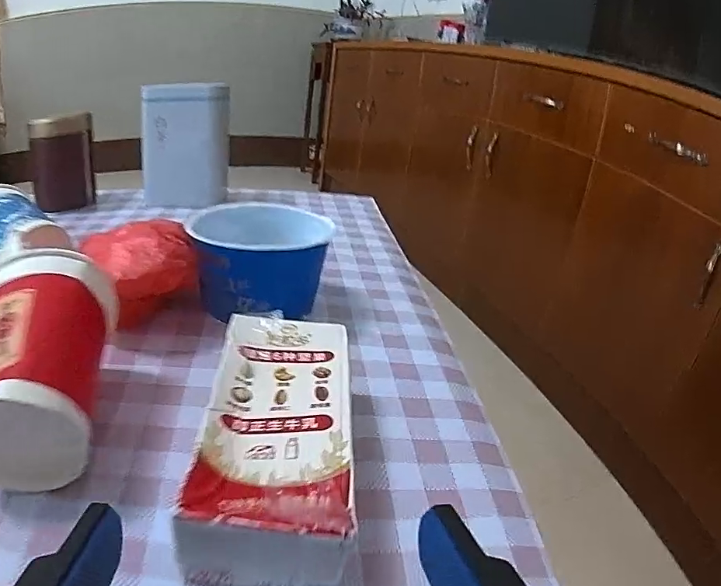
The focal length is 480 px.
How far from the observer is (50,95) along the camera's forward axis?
78.14 inches

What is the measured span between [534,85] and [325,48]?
5.005ft

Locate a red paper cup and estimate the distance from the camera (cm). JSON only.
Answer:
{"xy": [30, 375], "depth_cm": 12.2}

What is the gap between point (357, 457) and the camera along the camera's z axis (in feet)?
0.601

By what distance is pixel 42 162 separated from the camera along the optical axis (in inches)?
15.19

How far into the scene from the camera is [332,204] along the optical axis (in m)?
0.507

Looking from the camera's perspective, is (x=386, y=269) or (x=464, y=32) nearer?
(x=386, y=269)

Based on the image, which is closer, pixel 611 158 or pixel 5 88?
pixel 611 158

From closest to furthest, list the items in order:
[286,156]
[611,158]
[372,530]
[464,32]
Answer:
[372,530], [611,158], [464,32], [286,156]

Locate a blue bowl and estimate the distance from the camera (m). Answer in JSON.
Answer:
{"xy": [259, 259], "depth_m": 0.237}

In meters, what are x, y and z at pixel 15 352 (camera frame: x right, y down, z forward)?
(-0.112, 0.015, 0.126)

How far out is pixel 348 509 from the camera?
120mm

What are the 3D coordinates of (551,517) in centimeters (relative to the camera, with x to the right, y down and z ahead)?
(35.9, 37.6, 73.8)

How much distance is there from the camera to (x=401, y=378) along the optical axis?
0.239 metres

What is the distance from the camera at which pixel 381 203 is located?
1787mm

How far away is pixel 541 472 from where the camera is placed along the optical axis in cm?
83.7

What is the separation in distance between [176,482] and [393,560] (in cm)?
8.4

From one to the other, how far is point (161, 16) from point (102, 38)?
0.319 m

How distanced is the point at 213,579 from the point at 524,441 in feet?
2.987
